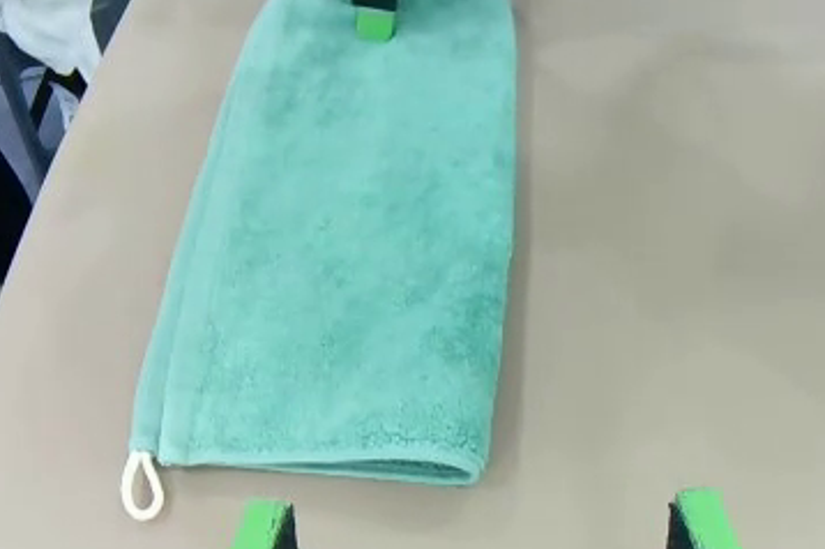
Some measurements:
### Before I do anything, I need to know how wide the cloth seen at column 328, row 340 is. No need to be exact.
0.18m

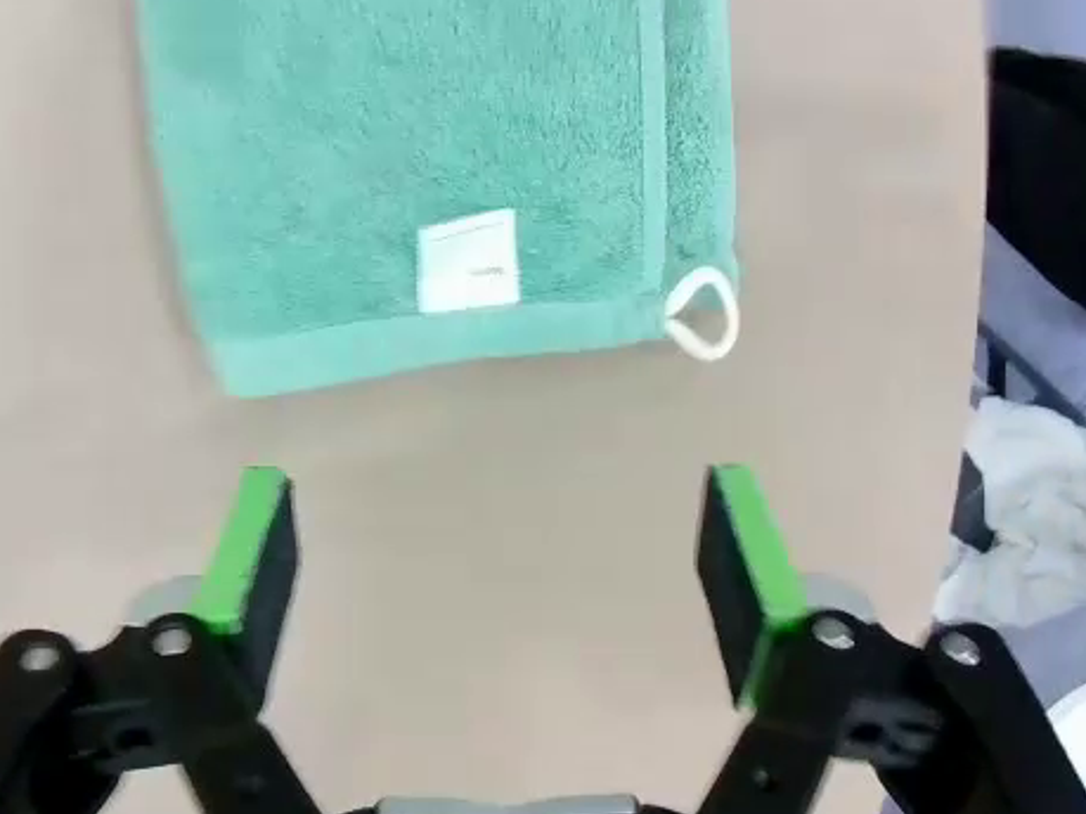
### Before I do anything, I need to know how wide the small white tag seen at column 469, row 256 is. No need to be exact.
0.03m

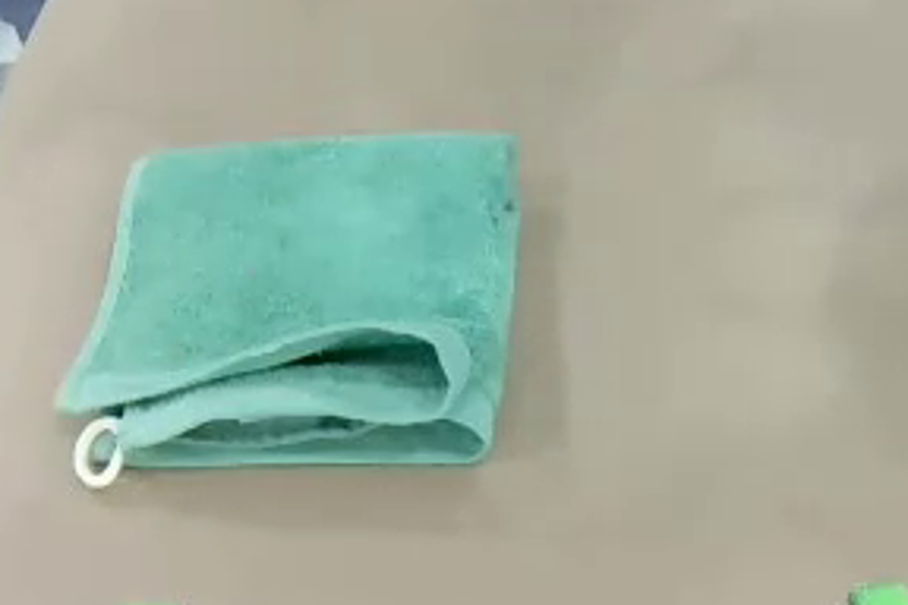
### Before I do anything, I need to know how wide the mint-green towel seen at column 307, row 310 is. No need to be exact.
0.19m

